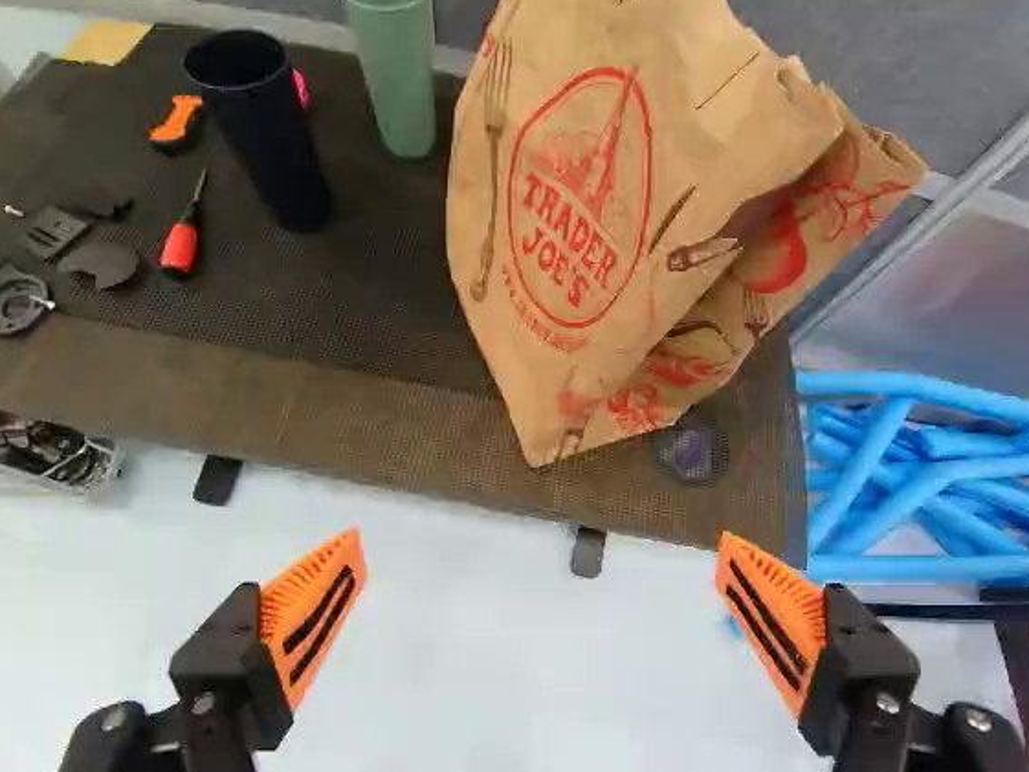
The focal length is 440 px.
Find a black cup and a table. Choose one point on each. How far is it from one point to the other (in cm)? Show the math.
Black cup: pixel (263, 131), depth ≈ 39.7 cm
Table: pixel (360, 424), depth ≈ 44.3 cm
Gap across the image ≈ 28.1 cm
Depth gap = 44.3 − 39.7 = 4.6 cm
Total distance = √(gap across the image² + depth gap²) = √(28.1² + 4.6²) = 28.5 cm
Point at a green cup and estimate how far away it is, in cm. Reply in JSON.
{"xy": [391, 68], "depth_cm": 47.0}
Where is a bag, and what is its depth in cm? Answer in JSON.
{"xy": [571, 250], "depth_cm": 36.4}
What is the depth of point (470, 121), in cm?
39.1
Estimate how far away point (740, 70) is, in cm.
22.1
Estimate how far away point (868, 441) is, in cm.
106.1
